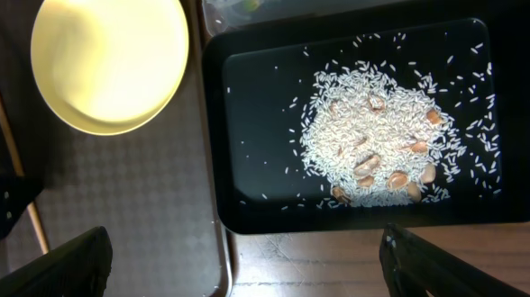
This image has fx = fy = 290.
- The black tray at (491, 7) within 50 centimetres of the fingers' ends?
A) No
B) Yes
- B)
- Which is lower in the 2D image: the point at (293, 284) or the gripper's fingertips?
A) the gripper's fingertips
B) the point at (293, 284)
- B)
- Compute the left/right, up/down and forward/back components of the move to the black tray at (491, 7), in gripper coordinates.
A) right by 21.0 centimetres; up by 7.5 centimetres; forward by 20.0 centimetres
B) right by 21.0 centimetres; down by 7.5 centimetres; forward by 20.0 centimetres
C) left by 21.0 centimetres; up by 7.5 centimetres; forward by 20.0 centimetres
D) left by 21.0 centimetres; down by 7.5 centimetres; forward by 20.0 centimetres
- A)
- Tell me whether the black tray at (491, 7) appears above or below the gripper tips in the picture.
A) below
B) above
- B)
